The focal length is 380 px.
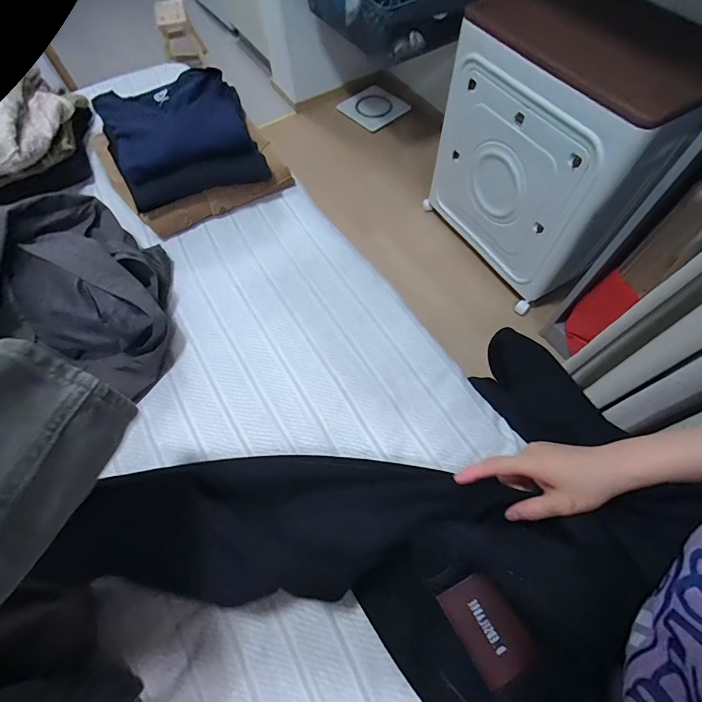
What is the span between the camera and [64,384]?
285mm

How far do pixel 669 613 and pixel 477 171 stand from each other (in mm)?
1200

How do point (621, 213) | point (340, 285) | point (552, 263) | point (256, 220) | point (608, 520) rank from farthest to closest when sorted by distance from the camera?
point (552, 263) → point (621, 213) → point (256, 220) → point (340, 285) → point (608, 520)

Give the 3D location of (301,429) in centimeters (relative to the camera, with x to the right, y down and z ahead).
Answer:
(-6.9, 11.1, 53.7)

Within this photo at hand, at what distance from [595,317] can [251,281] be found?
0.916 m

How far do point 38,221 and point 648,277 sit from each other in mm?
1192

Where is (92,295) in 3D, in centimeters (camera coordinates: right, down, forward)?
(-37.1, -8.0, 54.7)

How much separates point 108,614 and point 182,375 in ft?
0.993

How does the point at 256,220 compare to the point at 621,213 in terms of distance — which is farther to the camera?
the point at 621,213

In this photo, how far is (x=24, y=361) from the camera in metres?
0.265

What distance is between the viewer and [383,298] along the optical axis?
2.075ft

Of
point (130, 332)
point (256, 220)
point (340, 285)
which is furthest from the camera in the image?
point (256, 220)

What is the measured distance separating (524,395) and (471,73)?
0.940 metres

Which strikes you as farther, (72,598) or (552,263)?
(552,263)

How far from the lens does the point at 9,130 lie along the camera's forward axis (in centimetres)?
65.7

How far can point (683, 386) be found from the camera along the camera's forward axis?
0.709 metres

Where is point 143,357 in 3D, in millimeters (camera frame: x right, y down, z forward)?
(-313, 10, 573)

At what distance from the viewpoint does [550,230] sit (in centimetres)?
105.6

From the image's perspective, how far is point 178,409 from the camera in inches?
22.12

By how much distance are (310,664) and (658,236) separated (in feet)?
3.171

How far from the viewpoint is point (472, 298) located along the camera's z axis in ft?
4.371

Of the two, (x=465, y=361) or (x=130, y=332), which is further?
(x=465, y=361)

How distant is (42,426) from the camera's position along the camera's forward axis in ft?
0.862
